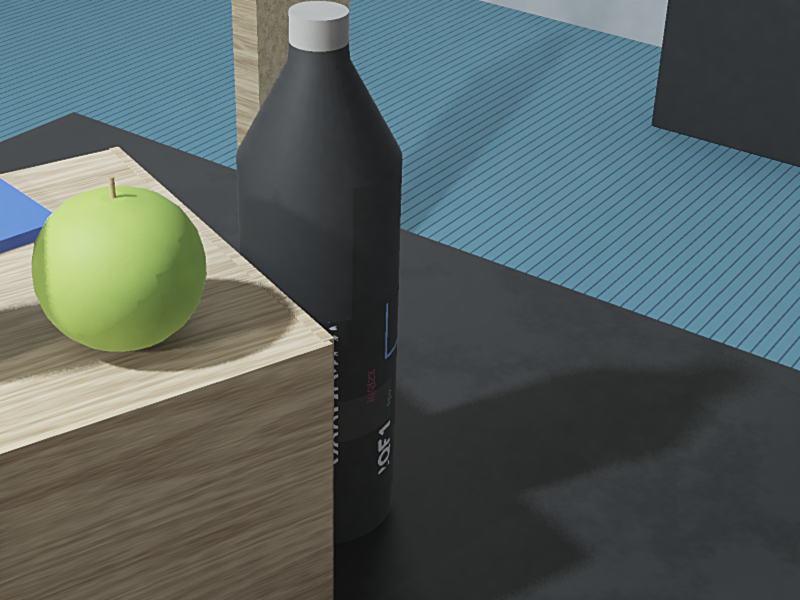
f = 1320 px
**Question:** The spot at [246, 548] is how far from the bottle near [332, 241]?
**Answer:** Approximately 6.3 inches

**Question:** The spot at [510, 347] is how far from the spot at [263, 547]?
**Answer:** Approximately 13.8 inches

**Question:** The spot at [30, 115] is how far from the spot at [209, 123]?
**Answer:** Approximately 18.1 inches

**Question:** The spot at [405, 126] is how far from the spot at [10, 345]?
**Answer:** Approximately 110.5 inches

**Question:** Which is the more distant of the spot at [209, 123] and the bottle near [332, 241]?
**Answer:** The spot at [209, 123]

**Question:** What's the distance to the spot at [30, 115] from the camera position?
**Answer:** Approximately 133.1 inches

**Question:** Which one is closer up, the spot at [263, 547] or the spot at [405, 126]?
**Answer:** The spot at [263, 547]

